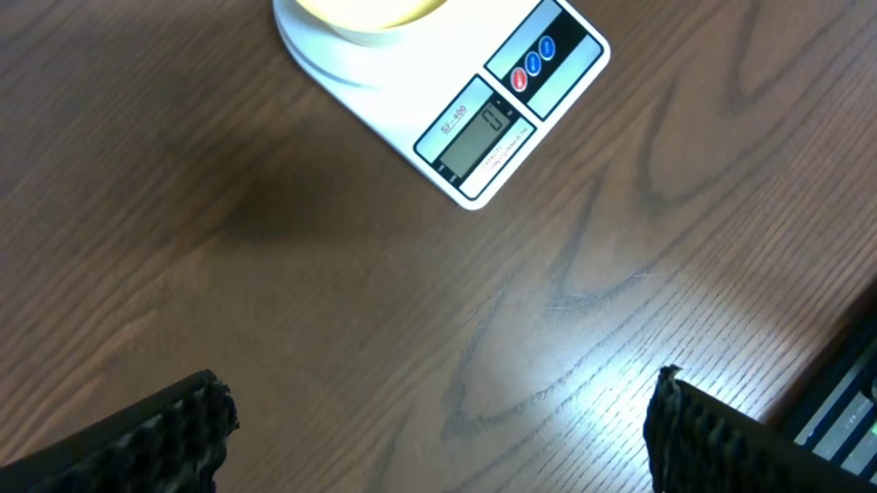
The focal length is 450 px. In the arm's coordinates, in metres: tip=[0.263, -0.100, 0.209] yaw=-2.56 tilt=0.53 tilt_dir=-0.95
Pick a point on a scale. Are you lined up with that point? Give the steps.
Scale: pixel (467, 86)
Going straight down, the gripper lands at: (447, 318)
Error right in the picture ≈ 0.012 m
Error up in the picture ≈ 0.155 m
Picture right, in the arm's axes = (cos(yaw), sin(yaw)) = (cos(-2.56), sin(-2.56)) = (-0.836, -0.549)
Picture up, in the arm's axes = (-sin(yaw), cos(yaw)) = (0.549, -0.836)
Move = error right * picture right + error up * picture up = 0.012 * (-0.836, -0.549) + 0.155 * (0.549, -0.836) = (0.075, -0.136) m
Target = tip + move = (0.263, -0.100) + (0.075, -0.136) = (0.338, -0.236) m
Length of the move = sqrt(0.075^2 + (-0.136)^2) = 0.155 m
Lined up (within 0.02 m)? 0.155 >= 0.02, so no
